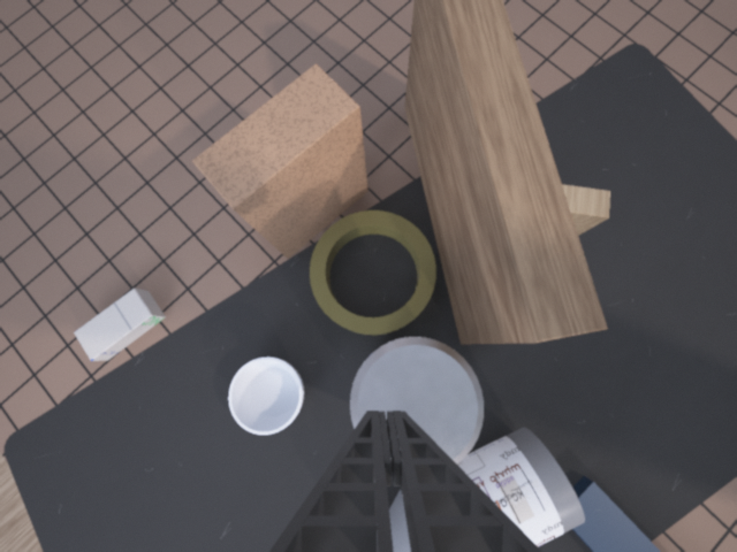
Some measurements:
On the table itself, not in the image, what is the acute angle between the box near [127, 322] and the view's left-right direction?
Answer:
38 degrees
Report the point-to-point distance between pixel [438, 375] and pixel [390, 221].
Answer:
15.2cm
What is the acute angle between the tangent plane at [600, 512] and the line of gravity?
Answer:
90 degrees
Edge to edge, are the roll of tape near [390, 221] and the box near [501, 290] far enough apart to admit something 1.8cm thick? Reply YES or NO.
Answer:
NO
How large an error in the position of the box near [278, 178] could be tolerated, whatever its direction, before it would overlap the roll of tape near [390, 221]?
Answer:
1.1cm
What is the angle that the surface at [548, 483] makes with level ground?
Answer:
16 degrees
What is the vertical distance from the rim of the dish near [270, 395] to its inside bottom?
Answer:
2.2cm
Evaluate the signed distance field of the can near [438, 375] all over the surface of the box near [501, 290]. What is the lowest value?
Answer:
2.3cm
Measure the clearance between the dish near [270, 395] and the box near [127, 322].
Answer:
8.8cm
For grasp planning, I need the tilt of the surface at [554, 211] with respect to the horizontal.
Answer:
0 degrees
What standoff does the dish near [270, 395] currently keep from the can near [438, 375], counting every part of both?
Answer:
4.5cm
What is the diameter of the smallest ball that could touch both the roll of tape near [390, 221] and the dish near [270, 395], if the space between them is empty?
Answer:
4.7cm
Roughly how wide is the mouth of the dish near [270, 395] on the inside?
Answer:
5.2cm
